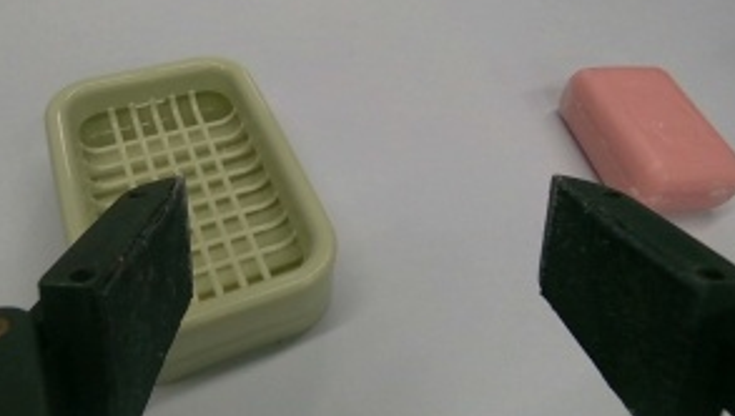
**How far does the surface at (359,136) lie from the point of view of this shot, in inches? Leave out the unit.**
10.4

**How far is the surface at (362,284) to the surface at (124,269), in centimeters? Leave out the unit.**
15.0

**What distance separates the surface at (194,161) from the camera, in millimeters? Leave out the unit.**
216

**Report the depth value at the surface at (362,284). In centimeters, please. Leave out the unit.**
21.4

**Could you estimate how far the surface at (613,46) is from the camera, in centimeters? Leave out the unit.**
34.5

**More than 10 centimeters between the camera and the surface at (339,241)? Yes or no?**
yes

